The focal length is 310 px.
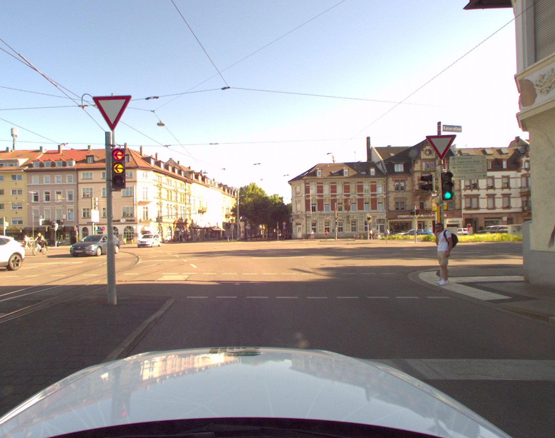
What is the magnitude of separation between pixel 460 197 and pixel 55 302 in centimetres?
6896

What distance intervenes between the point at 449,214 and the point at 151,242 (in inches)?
2154

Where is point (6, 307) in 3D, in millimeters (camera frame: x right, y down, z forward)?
(-5358, 1720, 5267)

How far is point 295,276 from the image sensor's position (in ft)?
33.4

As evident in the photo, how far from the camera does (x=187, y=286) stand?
317 inches

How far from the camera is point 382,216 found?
200ft

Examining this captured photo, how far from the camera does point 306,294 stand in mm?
7461

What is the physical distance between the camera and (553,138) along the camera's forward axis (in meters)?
8.07

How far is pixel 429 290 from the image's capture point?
8305mm

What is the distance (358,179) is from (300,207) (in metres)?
11.8

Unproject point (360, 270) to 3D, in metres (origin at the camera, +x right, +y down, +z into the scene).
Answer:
(2.96, 1.90, 11.90)

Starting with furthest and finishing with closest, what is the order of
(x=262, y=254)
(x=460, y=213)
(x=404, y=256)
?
(x=460, y=213) → (x=262, y=254) → (x=404, y=256)

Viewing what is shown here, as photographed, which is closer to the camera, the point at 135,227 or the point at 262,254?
the point at 262,254

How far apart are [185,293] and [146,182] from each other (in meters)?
54.6

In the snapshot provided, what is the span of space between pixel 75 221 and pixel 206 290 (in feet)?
191

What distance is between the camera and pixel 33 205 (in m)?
51.9

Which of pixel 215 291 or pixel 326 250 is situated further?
pixel 326 250

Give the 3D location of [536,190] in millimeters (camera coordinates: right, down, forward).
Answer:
(6108, -653, 8519)

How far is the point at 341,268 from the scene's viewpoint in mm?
12527

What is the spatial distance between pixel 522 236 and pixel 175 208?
64383mm

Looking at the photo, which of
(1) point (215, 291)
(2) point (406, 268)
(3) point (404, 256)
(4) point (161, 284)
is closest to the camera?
(1) point (215, 291)

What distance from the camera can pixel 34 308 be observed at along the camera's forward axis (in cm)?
531

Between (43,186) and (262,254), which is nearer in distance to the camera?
(262,254)
